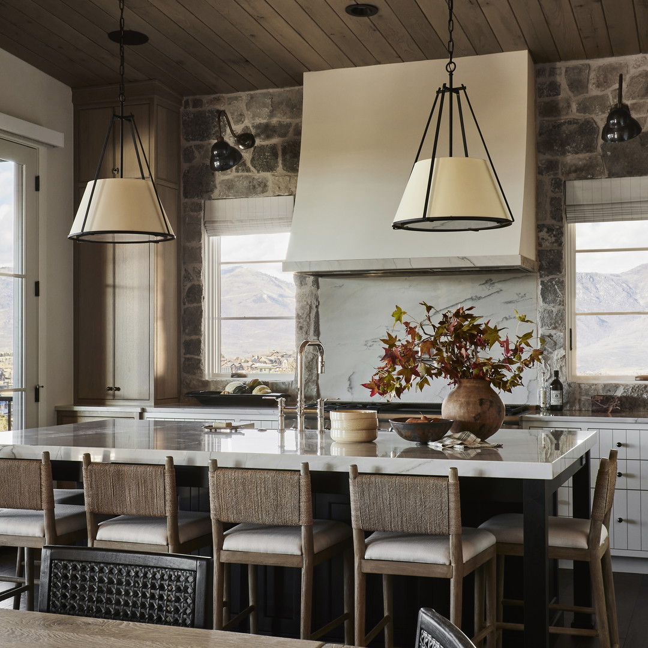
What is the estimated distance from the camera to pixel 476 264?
4633 millimetres

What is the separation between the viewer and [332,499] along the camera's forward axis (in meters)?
3.14

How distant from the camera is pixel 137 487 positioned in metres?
2.70

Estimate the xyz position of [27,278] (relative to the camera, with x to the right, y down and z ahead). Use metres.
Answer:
(-1.95, -0.30, 5.31)

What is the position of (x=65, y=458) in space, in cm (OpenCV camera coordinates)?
(-96, 50, 299)

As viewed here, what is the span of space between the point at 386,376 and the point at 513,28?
2.62m

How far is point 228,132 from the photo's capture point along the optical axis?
5.86 meters

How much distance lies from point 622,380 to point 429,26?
2440 mm

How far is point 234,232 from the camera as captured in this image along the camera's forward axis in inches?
230

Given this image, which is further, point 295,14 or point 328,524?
point 295,14

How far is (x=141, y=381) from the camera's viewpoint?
5.52 meters

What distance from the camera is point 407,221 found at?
2.88m

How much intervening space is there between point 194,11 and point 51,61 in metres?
1.33

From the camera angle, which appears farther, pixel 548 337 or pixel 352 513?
pixel 548 337

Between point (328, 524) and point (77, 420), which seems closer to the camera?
point (328, 524)

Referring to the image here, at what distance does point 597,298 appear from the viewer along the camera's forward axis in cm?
513

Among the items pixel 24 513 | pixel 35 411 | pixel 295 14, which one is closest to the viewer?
pixel 24 513

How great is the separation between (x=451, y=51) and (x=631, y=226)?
2401mm

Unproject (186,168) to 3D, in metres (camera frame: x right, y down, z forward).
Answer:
(-1.00, -1.13, 5.91)

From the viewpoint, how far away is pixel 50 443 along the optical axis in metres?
3.07

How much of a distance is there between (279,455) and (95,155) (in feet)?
12.2

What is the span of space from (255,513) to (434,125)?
123 inches

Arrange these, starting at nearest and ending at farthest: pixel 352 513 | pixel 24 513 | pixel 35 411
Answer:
pixel 352 513, pixel 24 513, pixel 35 411
